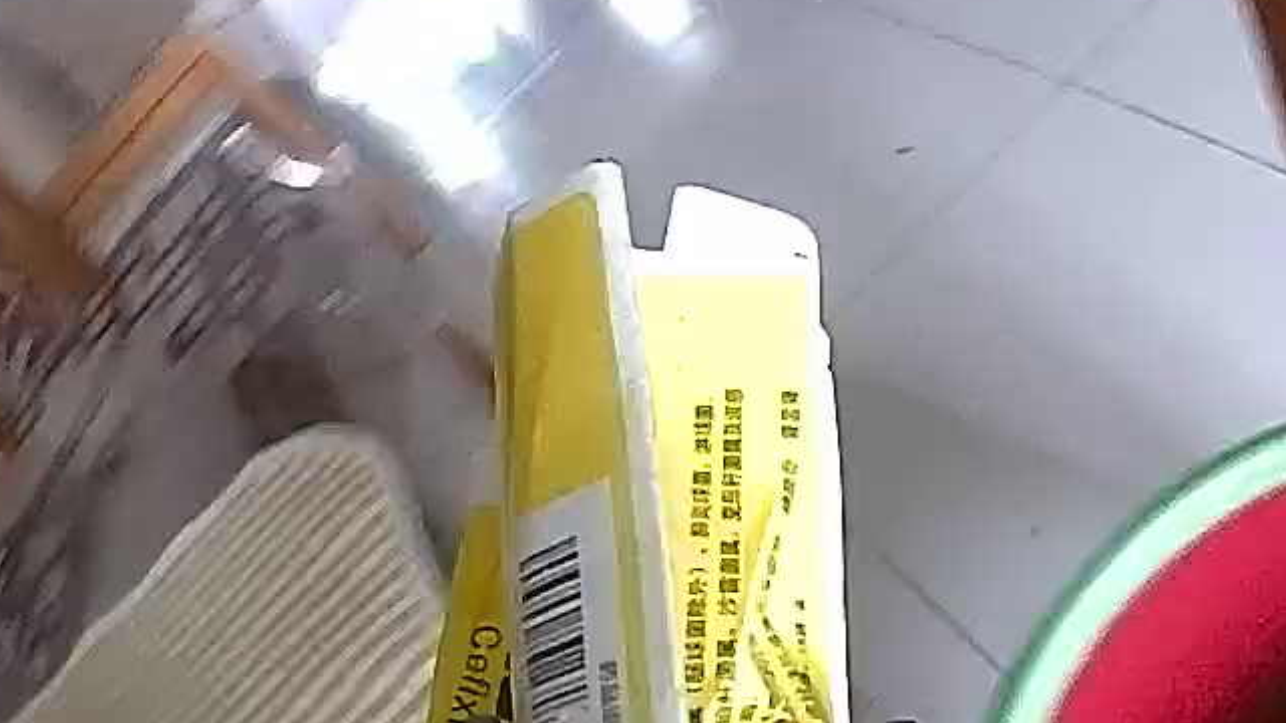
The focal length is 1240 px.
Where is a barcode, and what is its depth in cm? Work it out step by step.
Position in the image: (549, 621)
Endpoints: (545, 540), (557, 715)
Apparent span = sqrt((557 - 545)^2 + (715 - 540)^2) = 175 px
Actual span: about 1.6 cm
Distance from the camera = focal length * actual span / apparent span = 1240 * 1.6 / 175 = 11.3 cm
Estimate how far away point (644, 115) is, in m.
2.04
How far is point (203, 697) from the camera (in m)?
0.40
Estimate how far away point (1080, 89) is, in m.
1.45
